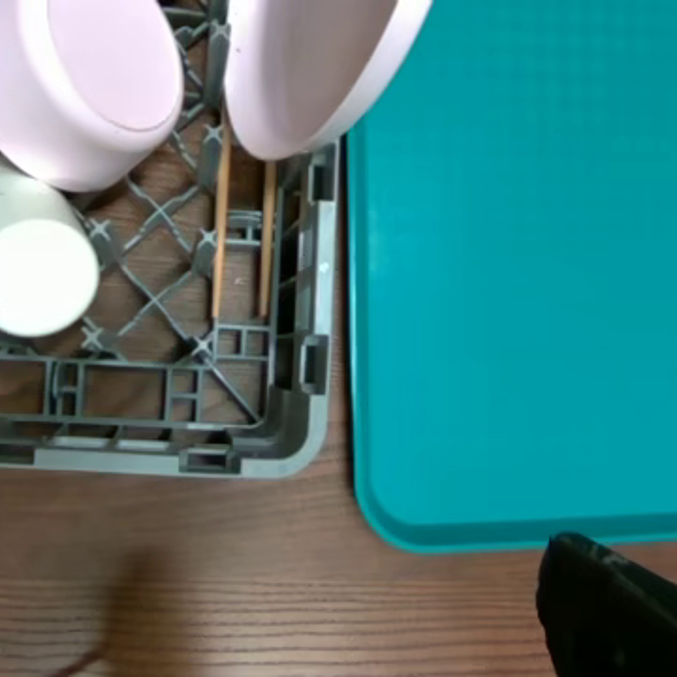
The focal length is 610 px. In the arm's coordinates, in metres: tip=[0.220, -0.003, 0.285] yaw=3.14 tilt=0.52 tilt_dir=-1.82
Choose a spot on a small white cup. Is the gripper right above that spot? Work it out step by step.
Small white cup: at (14, 245)
Spot straight below the gripper: (183, 416)
Error right in the image ≈ -0.076 m
Error up in the image ≈ 0.082 m
Image right, in the arm's axes = (cos(yaw), sin(yaw)) = (cos(3.14), sin(3.14)) = (-1.000, 0.002)
Image up, in the arm's axes = (-sin(yaw), cos(yaw)) = (-0.002, -1.000)
Move = error right × image right + error up × image up = -0.076 × (-1.000, 0.002) + 0.082 × (-0.002, -1.000) = (0.076, -0.082) m
Target = tip + move = (0.220, -0.003) + (0.076, -0.082) = (0.296, -0.085) m
Length of the move = √(0.076² + (-0.082)²) = 0.112 m
Lined up (within 0.02 m)? 0.112 ≥ 0.02, so no
